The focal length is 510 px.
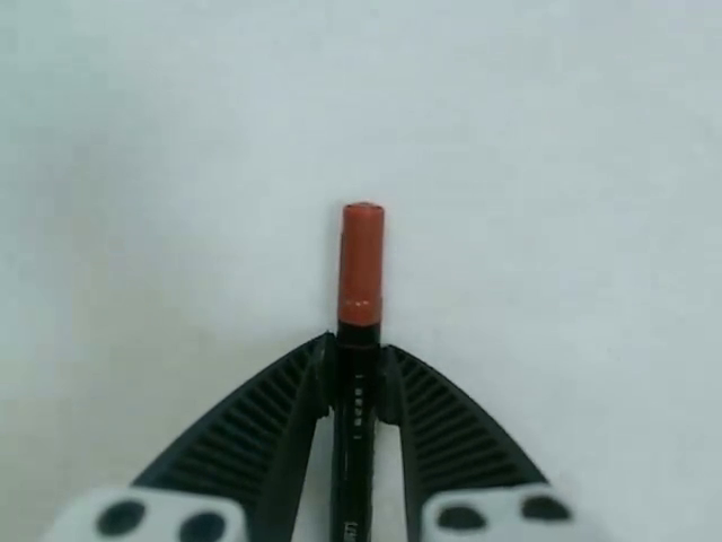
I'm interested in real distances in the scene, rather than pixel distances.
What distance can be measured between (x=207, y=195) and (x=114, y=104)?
0.037 m

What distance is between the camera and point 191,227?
6.01 inches

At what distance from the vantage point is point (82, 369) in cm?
15.8

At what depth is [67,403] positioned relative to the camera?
0.160 meters

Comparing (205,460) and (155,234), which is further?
(155,234)

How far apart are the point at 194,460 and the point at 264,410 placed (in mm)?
16

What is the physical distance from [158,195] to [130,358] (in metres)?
0.051

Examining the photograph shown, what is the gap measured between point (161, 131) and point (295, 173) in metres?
0.041

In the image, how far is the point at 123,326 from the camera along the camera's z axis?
6.15 inches

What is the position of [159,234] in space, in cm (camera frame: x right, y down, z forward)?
(-6.4, -1.1, 15.3)

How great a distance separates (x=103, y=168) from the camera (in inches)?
5.95

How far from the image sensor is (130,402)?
0.521 feet

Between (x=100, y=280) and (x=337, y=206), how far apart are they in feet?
0.247

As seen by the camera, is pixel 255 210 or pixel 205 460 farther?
pixel 255 210

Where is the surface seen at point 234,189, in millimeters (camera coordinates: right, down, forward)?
(-41, -25, 151)

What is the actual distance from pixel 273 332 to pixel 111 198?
0.063 meters

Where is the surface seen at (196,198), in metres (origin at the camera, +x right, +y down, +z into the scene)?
(-0.053, -0.022, 0.152)

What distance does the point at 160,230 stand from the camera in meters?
0.153

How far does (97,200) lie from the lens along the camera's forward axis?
15.2cm

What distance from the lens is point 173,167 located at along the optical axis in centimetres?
15.1
